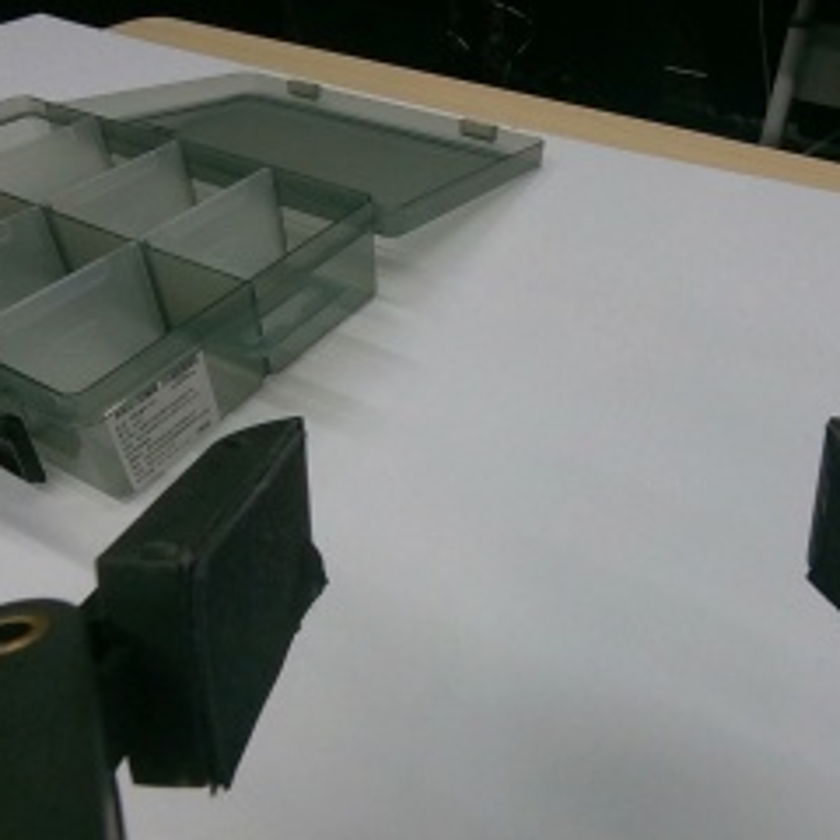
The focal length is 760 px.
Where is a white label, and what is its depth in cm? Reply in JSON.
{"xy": [166, 418], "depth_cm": 21.7}
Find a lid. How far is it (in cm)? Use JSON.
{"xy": [421, 159], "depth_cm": 38.2}
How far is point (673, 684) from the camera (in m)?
0.181
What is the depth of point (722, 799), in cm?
16.2
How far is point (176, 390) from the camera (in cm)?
21.7
